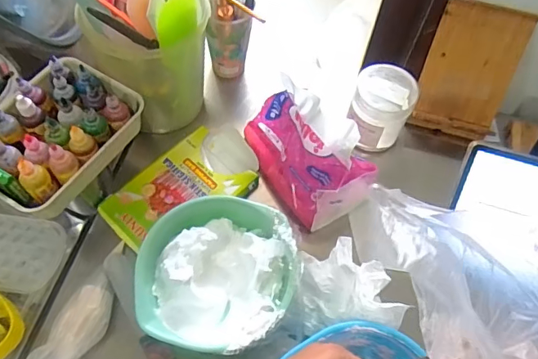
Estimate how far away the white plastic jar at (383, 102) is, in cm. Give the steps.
Opposite edges: (381, 63), (381, 151)
True span: about 13.1 cm
Apparent span = 151 - 63 = 88 px
Focal length: about 470 px
Distance = focal length * true span / apparent span = 470 * 13.1 / 88 = 70.0 cm
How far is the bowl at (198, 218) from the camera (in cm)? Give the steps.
Opposite edges: (134, 274), (296, 274)
True span: about 20.2 cm
Apparent span = 296 - 134 = 162 px
Distance = focal length * true span / apparent span = 470 * 20.2 / 162 = 58.6 cm
